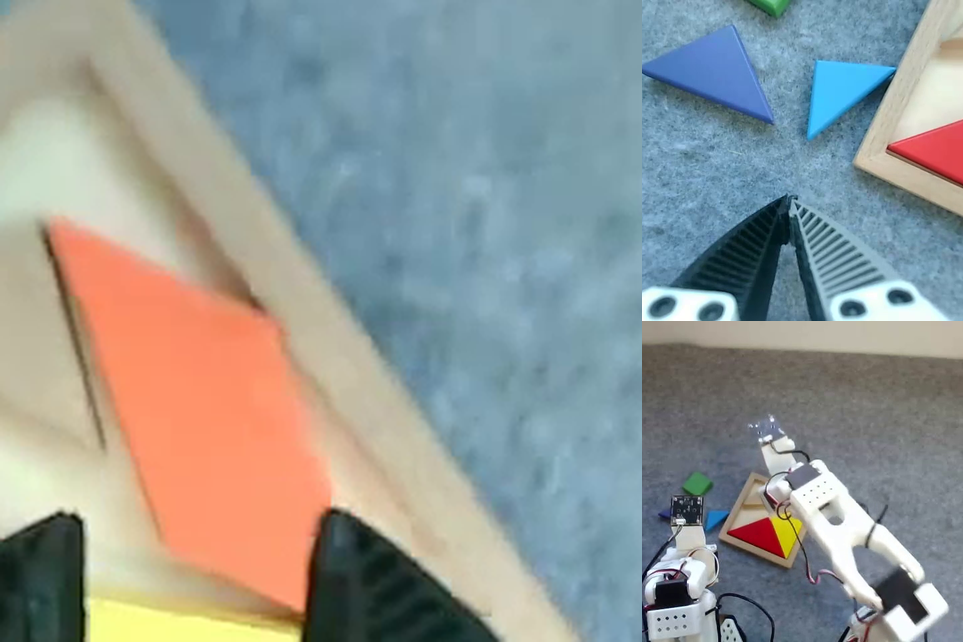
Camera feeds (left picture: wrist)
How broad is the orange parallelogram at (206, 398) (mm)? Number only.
26

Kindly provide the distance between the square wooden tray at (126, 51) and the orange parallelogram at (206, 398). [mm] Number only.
49

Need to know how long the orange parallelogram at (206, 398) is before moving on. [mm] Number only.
51

